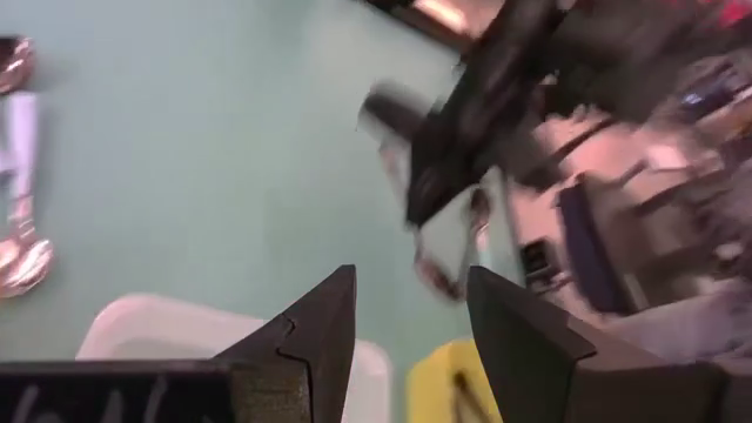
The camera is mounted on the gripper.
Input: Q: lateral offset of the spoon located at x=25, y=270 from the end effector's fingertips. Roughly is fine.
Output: left: 9 inches
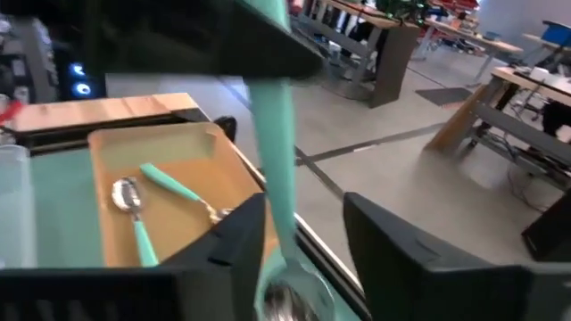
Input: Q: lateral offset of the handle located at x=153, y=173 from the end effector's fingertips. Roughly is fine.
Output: left: 8 inches
